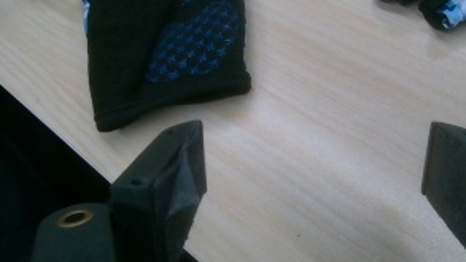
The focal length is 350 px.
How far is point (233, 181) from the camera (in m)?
0.141
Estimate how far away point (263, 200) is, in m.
0.136
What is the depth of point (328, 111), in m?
0.153
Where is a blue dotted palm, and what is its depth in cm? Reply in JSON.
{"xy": [198, 42], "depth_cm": 16.6}
